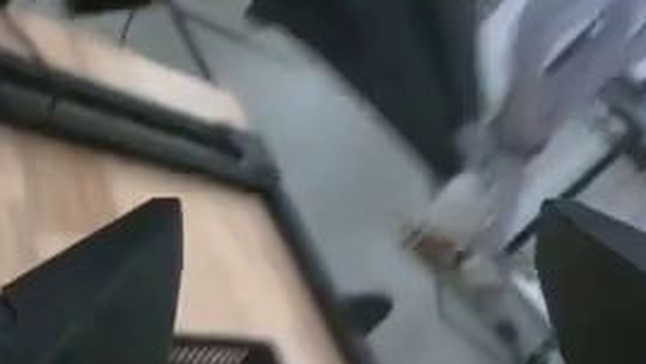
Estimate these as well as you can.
The point at 435,268 is how far from the point at 601,194? (Unit: centimeters)
Answer:
81
The point at 261,100 is how far from the camera? (Unit: centimeters)
Answer:
336
Depth to the point at 601,194, please. (Unit: centimeters)
Answer:
346
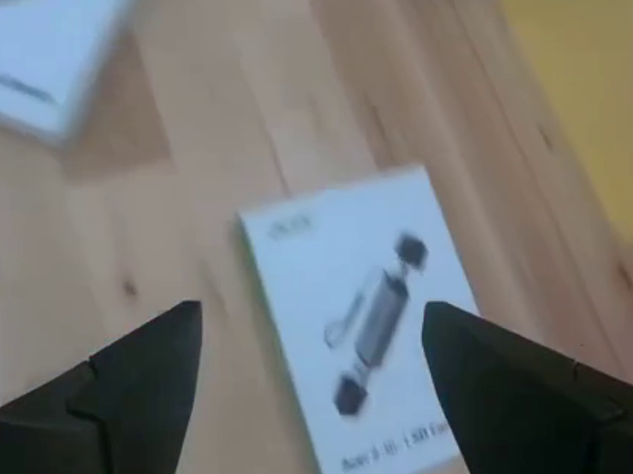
The point at 428,47 is how far from the point at 443,145? (Unit: centimeters)
Answer:
5
The point at 614,47 is how far from the camera? (Unit: centimeters)
Answer:
28
Depth to the point at 397,42, please. (Unit: centimeters)
Answer:
25
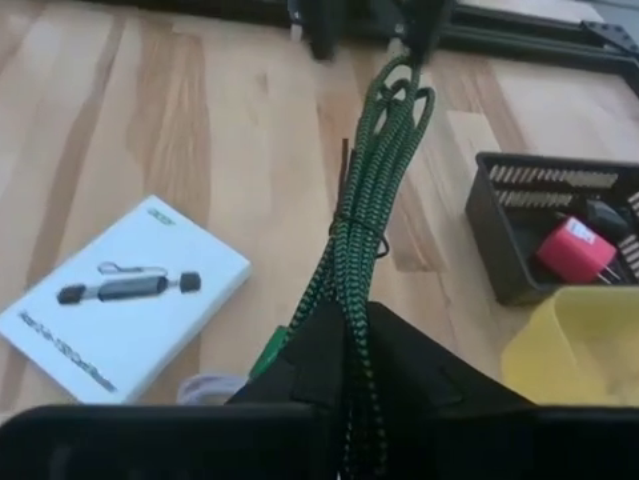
The point at 80,206 is how far from the point at 164,34? (Unit: centimeters)
Answer:
22
The point at 558,139 is how far from the camera? (Unit: centimeters)
Answer:
44
Depth to the point at 164,34, please. (Unit: centimeters)
Answer:
41
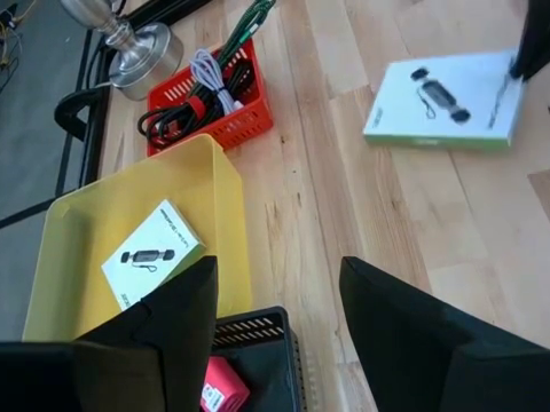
The point at 300,53 is how far from the point at 119,200? (Unit: centimeters)
Answer:
29
The point at 38,42 is how far from the camera? (Unit: centimeters)
Answer:
327
Depth to the point at 440,143, please. (Unit: centimeters)
Answer:
33
